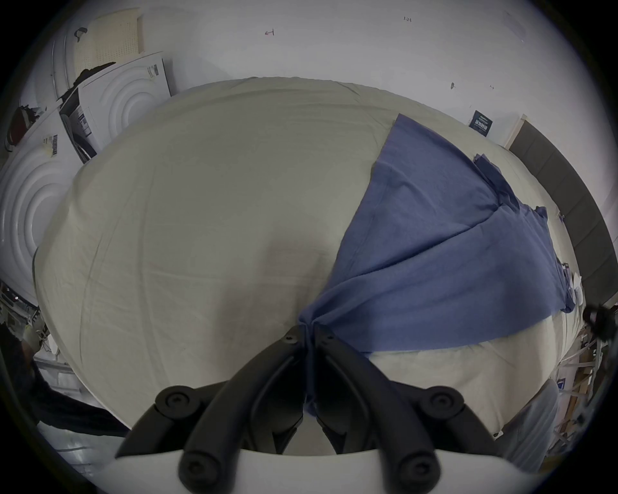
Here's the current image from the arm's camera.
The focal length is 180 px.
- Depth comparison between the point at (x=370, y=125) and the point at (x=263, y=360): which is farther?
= point at (x=370, y=125)
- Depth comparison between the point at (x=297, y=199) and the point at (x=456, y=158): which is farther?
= point at (x=456, y=158)
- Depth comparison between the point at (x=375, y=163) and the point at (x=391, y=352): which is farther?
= point at (x=375, y=163)
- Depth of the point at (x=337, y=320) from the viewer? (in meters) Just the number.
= 0.121
